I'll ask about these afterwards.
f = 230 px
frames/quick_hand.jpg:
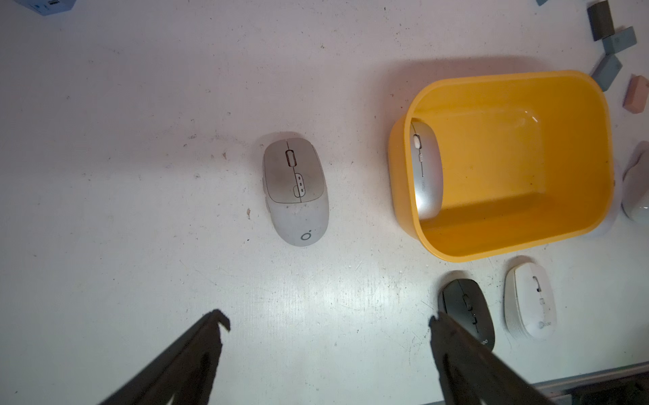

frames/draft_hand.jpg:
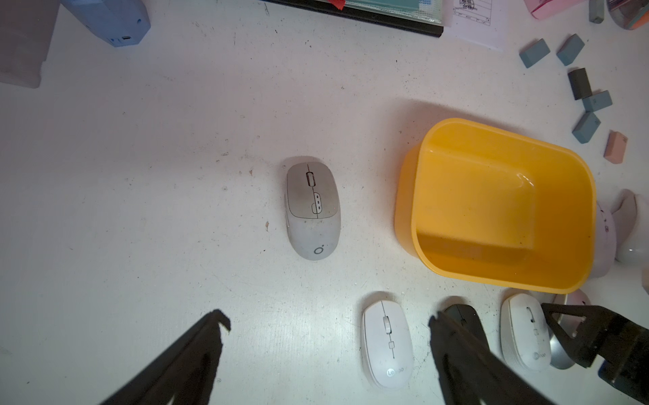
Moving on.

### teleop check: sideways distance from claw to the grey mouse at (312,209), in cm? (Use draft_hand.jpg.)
Left: 1.4 cm

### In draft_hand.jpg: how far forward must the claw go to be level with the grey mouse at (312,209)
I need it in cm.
~15.3 cm

